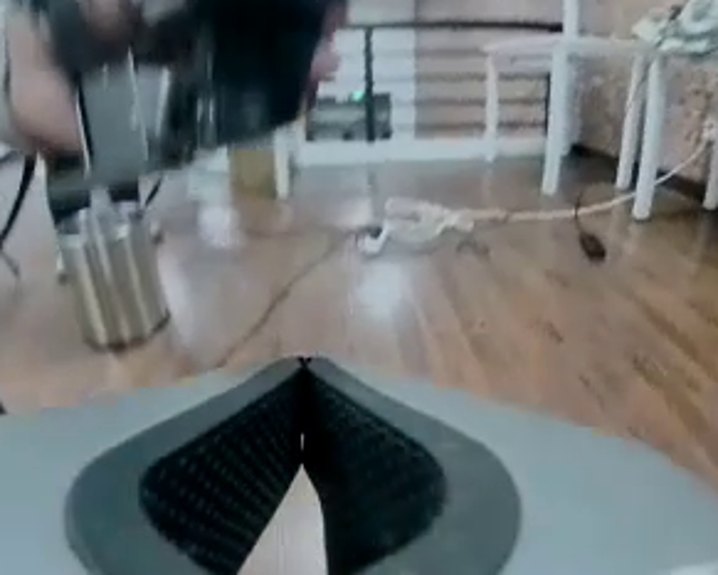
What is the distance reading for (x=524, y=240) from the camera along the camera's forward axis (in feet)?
4.20

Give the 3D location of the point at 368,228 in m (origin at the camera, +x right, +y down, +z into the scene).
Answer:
(0.039, -0.221, 1.404)

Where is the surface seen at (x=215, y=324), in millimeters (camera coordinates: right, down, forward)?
(-364, 106, 936)

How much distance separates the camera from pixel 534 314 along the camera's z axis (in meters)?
0.93

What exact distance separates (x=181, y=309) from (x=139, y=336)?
5.97 inches

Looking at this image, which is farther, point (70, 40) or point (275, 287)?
point (275, 287)

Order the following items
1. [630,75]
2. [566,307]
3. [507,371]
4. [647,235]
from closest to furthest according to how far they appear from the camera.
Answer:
1. [507,371]
2. [566,307]
3. [647,235]
4. [630,75]

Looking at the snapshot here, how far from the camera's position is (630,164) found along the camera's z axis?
1.55 m

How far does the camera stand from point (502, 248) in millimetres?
1239

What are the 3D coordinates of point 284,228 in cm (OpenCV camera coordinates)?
(-29.3, -22.9, 144.9)

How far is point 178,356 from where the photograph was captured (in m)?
0.82

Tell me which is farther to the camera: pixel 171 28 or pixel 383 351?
pixel 383 351

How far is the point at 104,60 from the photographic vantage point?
118 mm

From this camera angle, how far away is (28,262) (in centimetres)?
117.7

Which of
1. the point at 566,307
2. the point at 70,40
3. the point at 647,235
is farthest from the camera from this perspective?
the point at 647,235

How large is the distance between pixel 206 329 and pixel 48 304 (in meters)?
0.57

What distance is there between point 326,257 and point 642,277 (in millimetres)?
987

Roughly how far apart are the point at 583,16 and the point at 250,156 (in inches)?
91.45

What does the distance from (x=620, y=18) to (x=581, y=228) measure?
4.772ft

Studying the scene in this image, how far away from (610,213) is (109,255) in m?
1.77

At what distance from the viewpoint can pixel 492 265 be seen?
1154mm

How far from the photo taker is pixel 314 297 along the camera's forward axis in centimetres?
104.6

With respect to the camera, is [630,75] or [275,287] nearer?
[275,287]
